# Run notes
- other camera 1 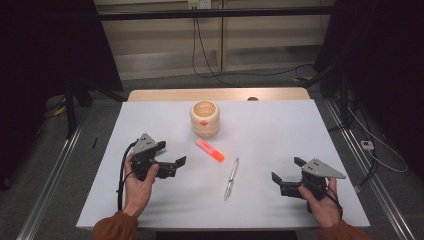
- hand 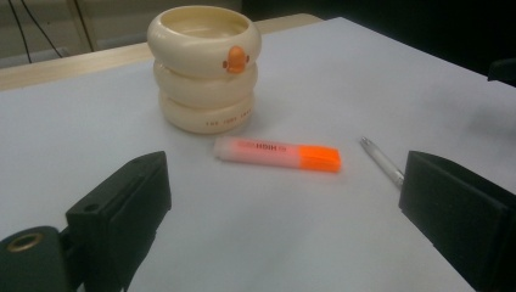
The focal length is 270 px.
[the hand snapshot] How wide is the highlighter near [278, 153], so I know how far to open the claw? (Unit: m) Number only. 0.022
